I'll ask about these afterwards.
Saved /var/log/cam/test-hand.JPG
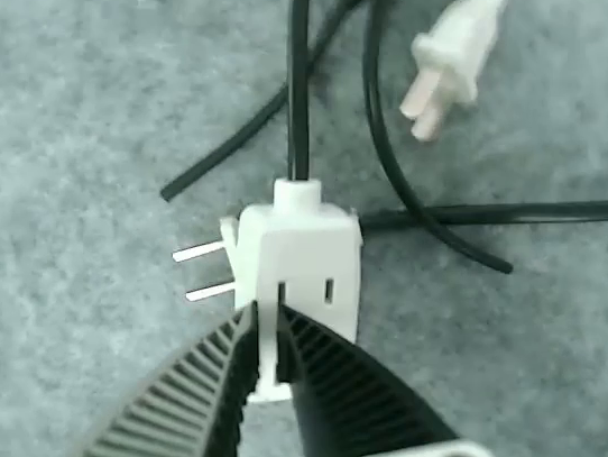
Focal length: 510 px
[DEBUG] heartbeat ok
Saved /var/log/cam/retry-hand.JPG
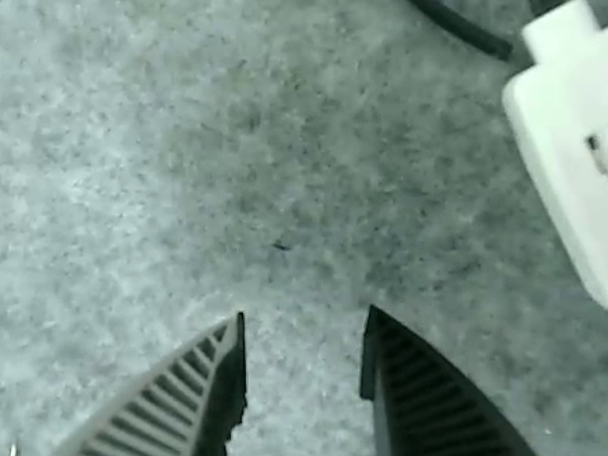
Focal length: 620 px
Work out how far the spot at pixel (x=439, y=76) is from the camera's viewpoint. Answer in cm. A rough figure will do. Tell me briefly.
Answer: Estimated at 12 cm.
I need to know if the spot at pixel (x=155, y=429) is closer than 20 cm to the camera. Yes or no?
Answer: yes
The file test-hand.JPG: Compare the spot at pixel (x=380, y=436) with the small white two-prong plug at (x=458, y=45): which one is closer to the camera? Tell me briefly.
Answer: The spot at pixel (x=380, y=436), I think.
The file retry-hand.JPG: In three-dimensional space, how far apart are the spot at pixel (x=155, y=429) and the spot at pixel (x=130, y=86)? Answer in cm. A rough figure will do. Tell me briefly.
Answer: Estimated: 8 cm.
